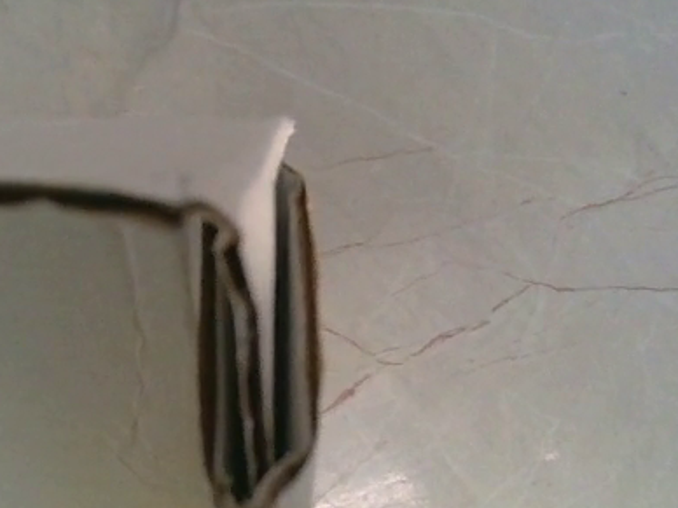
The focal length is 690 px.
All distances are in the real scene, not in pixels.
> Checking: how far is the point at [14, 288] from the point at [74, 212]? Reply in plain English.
Best guess: 2.0 cm.
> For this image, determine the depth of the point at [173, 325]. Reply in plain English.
Around 13.8 cm.
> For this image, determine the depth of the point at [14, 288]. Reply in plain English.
Somewhere near 13.3 cm.
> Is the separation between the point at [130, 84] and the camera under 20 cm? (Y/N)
Y
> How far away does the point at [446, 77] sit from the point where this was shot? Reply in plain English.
Close to 14.2 cm.
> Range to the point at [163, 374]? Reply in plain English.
Approximately 14.0 cm.
